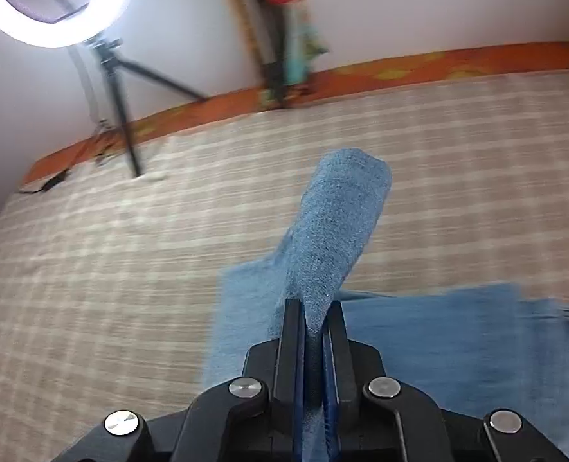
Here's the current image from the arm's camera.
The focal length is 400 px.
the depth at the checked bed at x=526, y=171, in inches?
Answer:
13.3
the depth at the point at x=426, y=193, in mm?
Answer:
369
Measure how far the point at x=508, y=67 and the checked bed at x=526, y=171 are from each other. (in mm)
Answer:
195
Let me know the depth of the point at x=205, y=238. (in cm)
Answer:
43.3
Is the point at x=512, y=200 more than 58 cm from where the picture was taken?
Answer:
No
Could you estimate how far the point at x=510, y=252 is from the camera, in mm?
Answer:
302
